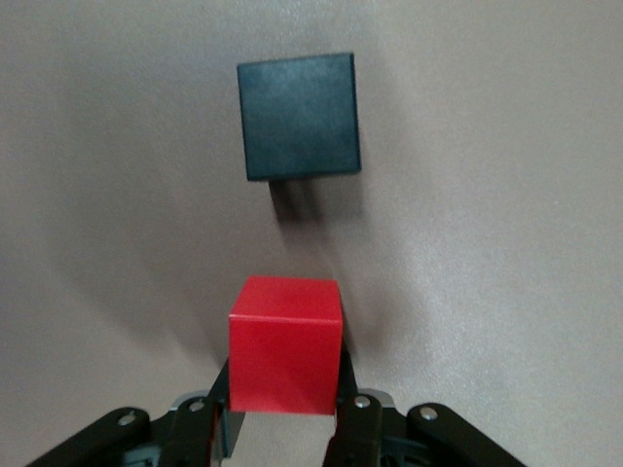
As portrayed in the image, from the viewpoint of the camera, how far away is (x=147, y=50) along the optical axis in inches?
5.68

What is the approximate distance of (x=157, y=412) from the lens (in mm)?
161

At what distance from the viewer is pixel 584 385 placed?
14.7 cm

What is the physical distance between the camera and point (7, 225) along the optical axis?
15.7 cm

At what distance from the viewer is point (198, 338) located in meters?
0.16

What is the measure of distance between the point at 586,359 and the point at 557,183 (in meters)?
0.07

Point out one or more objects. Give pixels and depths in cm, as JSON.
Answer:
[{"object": "black cube", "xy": [299, 116], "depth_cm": 10.1}]

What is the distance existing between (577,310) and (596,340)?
0.046ft

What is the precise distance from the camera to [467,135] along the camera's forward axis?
5.50 inches

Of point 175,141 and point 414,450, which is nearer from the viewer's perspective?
point 414,450

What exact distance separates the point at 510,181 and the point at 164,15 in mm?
146

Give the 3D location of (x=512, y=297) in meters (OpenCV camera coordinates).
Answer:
(0.077, 0.024, 0.145)

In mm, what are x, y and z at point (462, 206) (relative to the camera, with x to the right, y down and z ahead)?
(57, -11, 143)

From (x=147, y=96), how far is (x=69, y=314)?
3.84 inches

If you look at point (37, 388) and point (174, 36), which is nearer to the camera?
point (174, 36)

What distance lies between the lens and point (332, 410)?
0.12 metres

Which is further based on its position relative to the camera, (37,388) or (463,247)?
(37,388)

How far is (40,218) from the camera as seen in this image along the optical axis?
0.15 meters
